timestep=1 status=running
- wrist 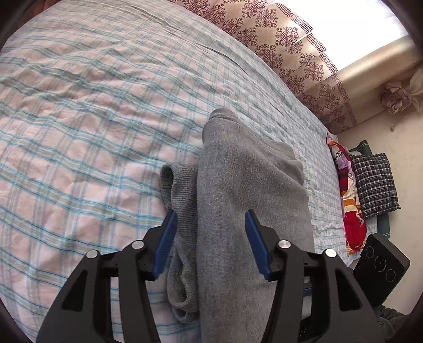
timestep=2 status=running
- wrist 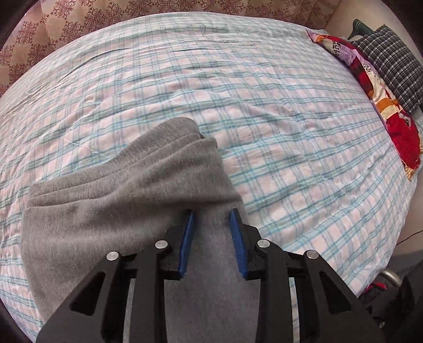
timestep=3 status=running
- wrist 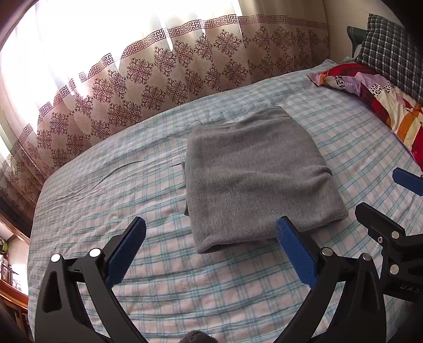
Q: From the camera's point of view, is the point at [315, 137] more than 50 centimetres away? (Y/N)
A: N
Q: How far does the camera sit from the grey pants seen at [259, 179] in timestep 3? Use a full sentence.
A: The scene depth at the grey pants seen at [259, 179] in timestep 3 is 22.4 centimetres.
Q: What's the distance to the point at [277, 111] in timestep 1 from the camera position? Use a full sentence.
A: Along the camera's viewing axis, the point at [277, 111] in timestep 1 is 44.3 centimetres out.
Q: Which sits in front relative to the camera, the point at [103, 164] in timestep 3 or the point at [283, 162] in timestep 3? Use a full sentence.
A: Looking at the point at [103, 164] in timestep 3 and the point at [283, 162] in timestep 3, what sits nearer the lens is the point at [283, 162] in timestep 3.
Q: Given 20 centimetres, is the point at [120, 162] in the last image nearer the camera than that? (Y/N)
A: N
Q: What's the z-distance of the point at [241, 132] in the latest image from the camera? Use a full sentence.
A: The range from the camera to the point at [241, 132] in the latest image is 29.1 centimetres.
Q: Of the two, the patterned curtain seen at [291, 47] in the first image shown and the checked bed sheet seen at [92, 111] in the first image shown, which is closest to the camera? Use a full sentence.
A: Of the checked bed sheet seen at [92, 111] in the first image shown and the patterned curtain seen at [291, 47] in the first image shown, the one nearer the lens is the checked bed sheet.
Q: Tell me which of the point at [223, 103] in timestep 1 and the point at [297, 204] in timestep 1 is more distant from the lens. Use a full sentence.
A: Comparing the point at [223, 103] in timestep 1 with the point at [297, 204] in timestep 1, the object at greater depth is the point at [223, 103] in timestep 1.
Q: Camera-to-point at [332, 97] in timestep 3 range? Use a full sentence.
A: Along the camera's viewing axis, the point at [332, 97] in timestep 3 is 37.8 centimetres out.
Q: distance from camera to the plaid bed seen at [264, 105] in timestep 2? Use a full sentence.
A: The distance from the camera to the plaid bed seen at [264, 105] in timestep 2 is 21.9 centimetres.
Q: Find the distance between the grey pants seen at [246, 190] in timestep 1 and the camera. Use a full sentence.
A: The z-distance from the camera to the grey pants seen at [246, 190] in timestep 1 is 14.5 centimetres.
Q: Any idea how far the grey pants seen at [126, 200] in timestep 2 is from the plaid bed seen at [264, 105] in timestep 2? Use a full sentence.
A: Taking depth into account, the grey pants seen at [126, 200] in timestep 2 and the plaid bed seen at [264, 105] in timestep 2 are 21.8 centimetres apart.
